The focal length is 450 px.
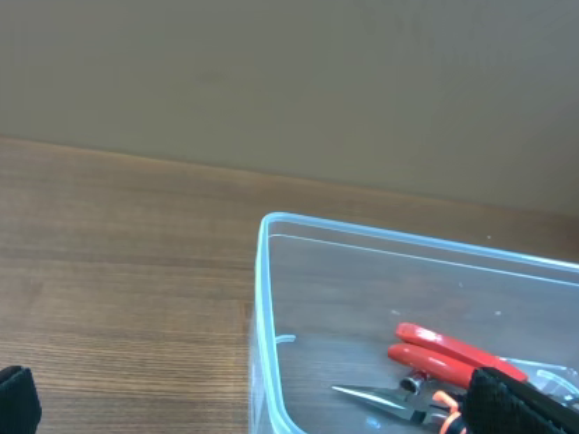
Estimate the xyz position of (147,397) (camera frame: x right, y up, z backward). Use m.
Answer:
(-0.091, -0.114, -0.278)

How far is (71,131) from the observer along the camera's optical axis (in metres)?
0.56

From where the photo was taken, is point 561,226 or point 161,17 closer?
point 161,17

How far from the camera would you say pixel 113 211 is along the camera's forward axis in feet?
1.50

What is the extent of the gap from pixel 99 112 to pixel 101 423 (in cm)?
41.7

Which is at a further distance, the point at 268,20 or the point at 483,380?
the point at 268,20

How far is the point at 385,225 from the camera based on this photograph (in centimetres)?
58.2

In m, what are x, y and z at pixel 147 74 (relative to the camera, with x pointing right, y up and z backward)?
(-0.175, 0.175, -0.548)

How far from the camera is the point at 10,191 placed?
44.2 cm

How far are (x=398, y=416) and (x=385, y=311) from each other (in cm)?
9.1

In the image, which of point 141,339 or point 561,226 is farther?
point 561,226

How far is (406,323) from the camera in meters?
0.37

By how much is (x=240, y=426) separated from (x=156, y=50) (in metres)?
0.44

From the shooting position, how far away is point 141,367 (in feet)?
0.97

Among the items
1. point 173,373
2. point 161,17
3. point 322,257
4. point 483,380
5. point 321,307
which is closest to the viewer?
point 483,380

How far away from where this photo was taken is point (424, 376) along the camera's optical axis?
1.111ft

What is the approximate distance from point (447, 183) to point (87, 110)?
0.53 m

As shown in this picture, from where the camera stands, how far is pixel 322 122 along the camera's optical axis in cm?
62.4

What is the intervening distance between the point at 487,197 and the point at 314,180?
293mm

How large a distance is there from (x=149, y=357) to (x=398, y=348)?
0.18 metres

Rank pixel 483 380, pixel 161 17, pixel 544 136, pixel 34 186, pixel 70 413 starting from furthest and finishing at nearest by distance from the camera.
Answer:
pixel 544 136 > pixel 161 17 > pixel 34 186 > pixel 70 413 > pixel 483 380

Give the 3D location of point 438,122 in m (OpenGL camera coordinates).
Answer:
(0.208, 0.133, -0.657)

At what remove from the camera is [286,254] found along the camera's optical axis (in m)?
0.33
